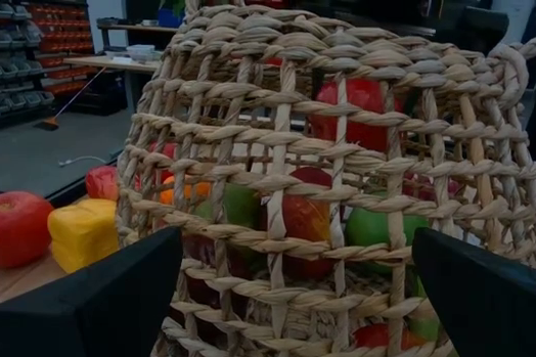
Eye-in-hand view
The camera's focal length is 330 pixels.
Query: As pictured, is the red tomato near 102,175 to the left or the right of the gripper fingers?
Result: left
Query: With respect to the red tomato-like fruit near 7,238, what is the relative position of the yellow block-shaped fruit near 82,221 along the camera's left/right, up/down and forward/back axes?
Result: 3 in right, then 1 in up, then 0 in back
Query: in the picture, is the red tomato near 102,175 down or up relative to the red tomato-like fruit near 7,238?
Result: up
